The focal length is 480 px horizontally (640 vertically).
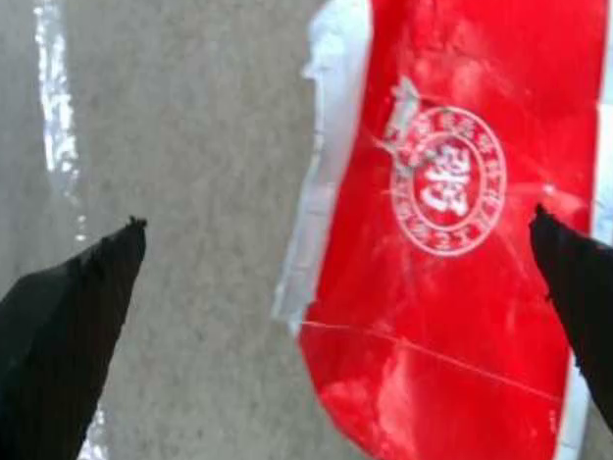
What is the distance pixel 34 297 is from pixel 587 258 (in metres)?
0.11

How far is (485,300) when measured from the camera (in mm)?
151

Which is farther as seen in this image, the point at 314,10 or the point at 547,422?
the point at 314,10

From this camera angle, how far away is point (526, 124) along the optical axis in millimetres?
147

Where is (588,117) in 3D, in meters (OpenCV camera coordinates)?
(0.083, -0.025, 0.140)

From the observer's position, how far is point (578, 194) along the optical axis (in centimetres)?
14.2

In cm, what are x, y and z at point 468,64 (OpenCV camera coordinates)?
(5.0, -3.9, 14.8)

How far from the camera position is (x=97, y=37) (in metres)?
0.31

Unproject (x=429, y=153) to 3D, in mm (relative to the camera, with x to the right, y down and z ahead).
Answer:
(40, -19, 158)

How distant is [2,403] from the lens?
70mm

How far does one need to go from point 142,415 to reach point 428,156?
218 mm

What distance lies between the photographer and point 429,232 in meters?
0.16

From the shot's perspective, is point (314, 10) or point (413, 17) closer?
point (413, 17)

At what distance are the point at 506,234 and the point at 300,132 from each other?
9.9 cm

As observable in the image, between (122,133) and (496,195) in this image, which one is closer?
(496,195)

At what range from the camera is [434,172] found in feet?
0.52

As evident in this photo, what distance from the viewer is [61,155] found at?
337 millimetres

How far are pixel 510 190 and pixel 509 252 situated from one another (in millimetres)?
15

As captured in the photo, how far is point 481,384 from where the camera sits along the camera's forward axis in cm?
15.0

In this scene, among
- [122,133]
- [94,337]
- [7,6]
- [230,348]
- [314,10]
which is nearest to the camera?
[94,337]

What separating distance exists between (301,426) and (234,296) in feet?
0.19

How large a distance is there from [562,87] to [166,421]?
0.24m

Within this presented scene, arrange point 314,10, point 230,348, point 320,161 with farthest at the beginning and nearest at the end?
point 230,348, point 314,10, point 320,161
